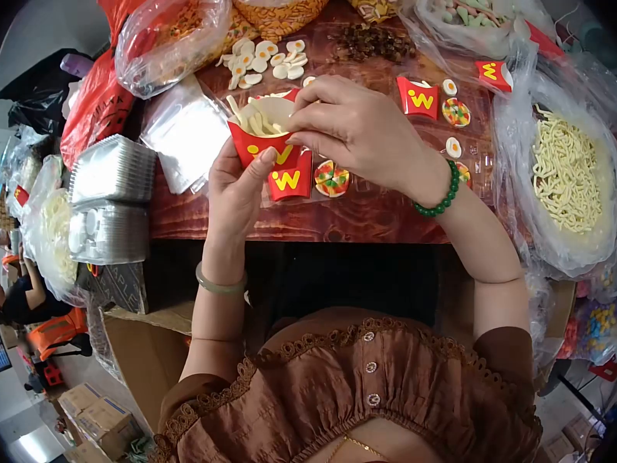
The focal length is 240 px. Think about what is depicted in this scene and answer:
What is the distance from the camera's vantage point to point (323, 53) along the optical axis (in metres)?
0.368

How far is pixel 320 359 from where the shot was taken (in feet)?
0.670

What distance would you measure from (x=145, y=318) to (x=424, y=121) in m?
0.713

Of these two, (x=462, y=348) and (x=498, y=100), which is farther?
(x=498, y=100)

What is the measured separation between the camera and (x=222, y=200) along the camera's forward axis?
0.227m

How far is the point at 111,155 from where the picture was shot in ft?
1.035

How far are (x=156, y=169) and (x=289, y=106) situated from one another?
393 millimetres

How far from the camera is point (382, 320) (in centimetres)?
22.9

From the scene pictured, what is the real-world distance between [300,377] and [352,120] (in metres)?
0.217

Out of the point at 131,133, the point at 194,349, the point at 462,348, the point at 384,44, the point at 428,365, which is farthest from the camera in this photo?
the point at 131,133

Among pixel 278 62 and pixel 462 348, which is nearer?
pixel 462 348

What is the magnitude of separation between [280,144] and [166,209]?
353 mm

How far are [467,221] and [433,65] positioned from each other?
0.349 m

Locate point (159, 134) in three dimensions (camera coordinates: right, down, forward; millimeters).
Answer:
(-327, -217, 415)

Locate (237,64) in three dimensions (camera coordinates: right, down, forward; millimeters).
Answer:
(-141, -337, 375)

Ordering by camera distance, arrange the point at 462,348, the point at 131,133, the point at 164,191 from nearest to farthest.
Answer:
the point at 462,348, the point at 164,191, the point at 131,133

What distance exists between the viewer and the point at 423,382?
0.172m

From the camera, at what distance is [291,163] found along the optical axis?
251 mm

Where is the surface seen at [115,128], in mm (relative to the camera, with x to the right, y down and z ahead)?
(-490, -268, 408)

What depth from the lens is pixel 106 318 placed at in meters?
0.473

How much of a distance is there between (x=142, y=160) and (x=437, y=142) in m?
0.563

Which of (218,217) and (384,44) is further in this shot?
(384,44)

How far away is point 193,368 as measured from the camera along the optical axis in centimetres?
24.0
